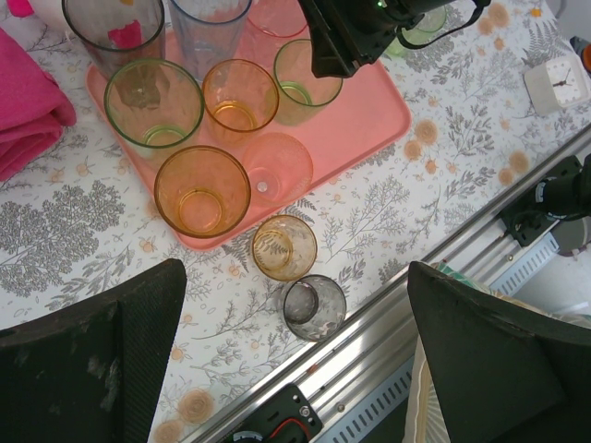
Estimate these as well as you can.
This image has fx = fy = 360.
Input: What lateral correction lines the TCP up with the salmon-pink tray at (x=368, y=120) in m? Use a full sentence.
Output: To line the gripper up with the salmon-pink tray at (x=368, y=120), it needs to move 0.107 m right.
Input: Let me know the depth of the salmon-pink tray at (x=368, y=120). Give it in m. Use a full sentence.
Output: The salmon-pink tray at (x=368, y=120) lies at roughly 0.529 m from the camera.
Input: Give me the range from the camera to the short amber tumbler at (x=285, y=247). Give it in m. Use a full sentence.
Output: The short amber tumbler at (x=285, y=247) sits 0.473 m from the camera.
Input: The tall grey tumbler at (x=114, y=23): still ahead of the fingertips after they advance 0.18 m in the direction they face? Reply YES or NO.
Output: YES
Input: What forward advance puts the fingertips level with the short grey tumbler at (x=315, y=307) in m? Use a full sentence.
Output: Depth-wise, along the approach, the short grey tumbler at (x=315, y=307) lies in front of the fingers by 0.129 m.
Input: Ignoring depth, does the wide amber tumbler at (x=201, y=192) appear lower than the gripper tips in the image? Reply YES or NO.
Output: NO.
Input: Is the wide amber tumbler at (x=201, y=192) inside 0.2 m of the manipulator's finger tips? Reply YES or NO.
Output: NO
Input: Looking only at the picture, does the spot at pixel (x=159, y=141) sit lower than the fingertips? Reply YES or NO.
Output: NO.
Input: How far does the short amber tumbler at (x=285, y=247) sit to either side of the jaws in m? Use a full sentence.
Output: The TCP must translate sideways to align with the short amber tumbler at (x=285, y=247), by 0.012 m left.
